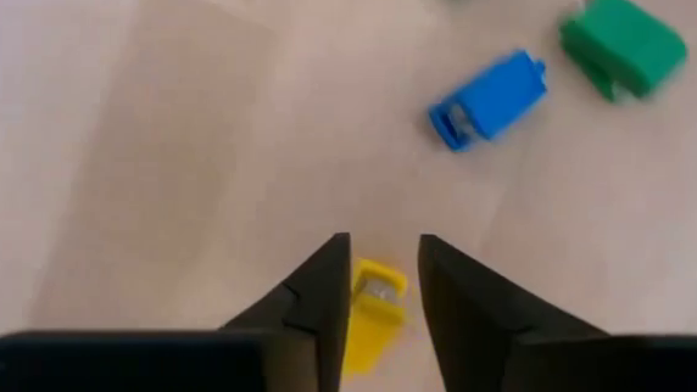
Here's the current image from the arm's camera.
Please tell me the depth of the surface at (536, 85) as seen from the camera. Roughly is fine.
13 cm

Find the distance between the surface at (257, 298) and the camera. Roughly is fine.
14 cm

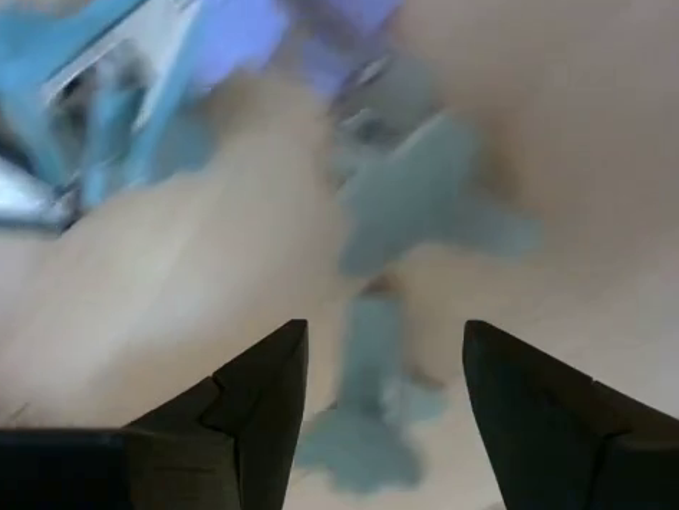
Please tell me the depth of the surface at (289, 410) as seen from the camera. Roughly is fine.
8 cm

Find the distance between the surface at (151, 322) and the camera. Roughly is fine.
18 cm

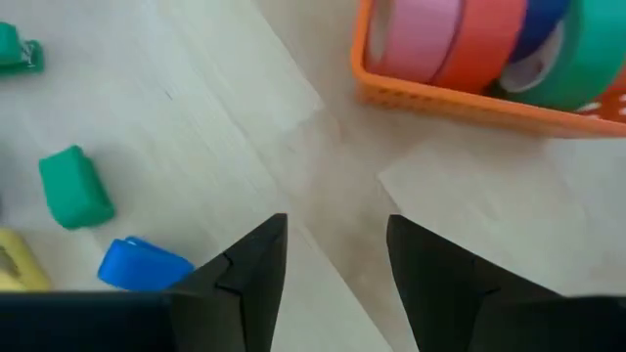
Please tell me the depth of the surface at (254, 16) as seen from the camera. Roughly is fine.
18 cm

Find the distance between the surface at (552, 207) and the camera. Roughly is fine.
18 cm

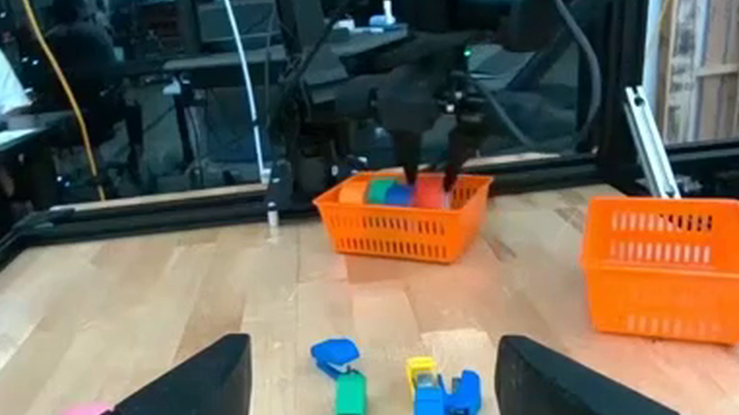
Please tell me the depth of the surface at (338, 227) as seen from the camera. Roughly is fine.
63 cm

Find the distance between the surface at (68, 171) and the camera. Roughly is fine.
258 cm

